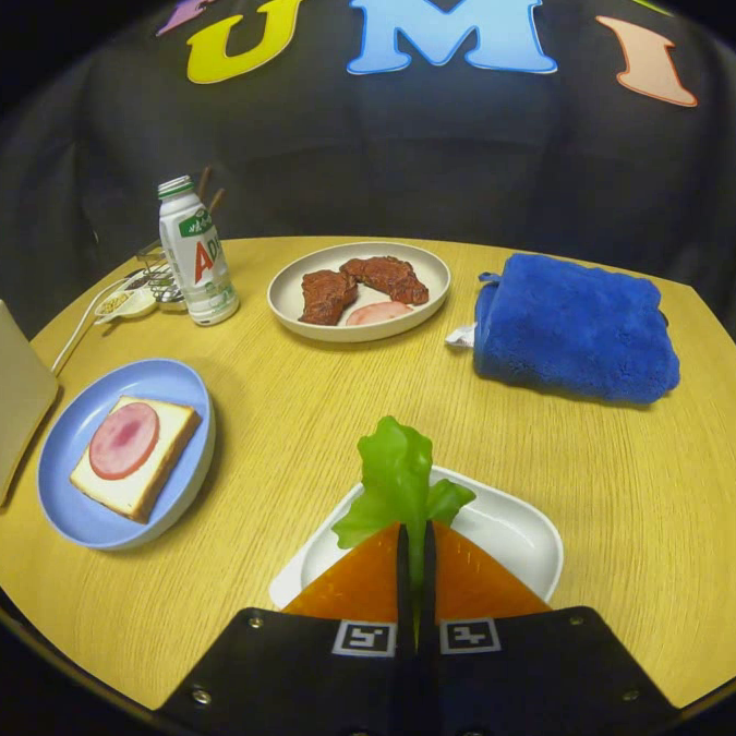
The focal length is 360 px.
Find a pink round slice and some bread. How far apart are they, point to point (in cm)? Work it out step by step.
Pink round slice: at (366, 314), depth ≈ 36.1 cm
Bread: at (124, 494), depth ≈ 18.4 cm
Difference in the image plane ≈ 23.9 cm
Depth difference = 36.1 - 18.4 = 17.7 cm
Total distance = sqrt(difference in the image plane^2 + depth difference^2) = sqrt(23.9^2 + 17.7^2) = 29.7 cm
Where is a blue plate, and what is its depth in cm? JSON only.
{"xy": [158, 379], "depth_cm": 27.9}
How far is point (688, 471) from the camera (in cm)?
21.9
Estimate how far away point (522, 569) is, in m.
0.169
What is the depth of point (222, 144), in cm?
47.2
